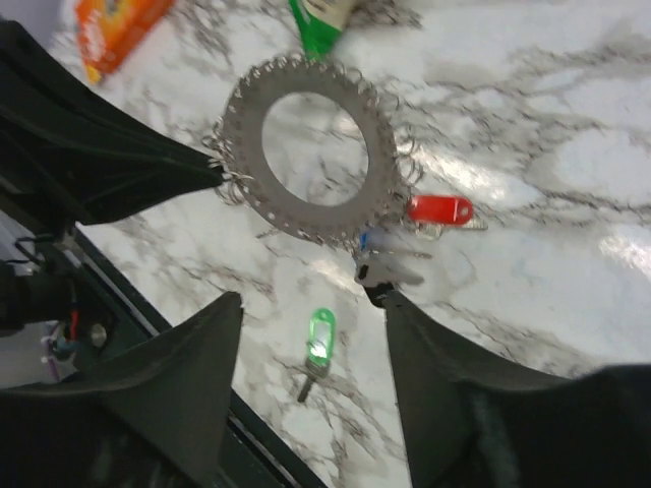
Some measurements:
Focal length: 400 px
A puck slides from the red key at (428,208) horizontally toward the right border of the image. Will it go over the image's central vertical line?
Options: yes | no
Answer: no
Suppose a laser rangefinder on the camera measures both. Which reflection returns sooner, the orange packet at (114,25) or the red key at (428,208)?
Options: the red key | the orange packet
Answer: the red key
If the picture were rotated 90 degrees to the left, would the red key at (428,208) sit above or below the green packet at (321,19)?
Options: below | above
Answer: above
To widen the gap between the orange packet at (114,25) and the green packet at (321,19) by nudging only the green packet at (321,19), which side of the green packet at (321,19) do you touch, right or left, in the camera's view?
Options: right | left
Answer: left
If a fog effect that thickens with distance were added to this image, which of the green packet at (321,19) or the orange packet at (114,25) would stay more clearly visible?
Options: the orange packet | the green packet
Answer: the green packet
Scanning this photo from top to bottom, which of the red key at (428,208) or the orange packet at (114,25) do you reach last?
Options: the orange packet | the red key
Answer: the red key
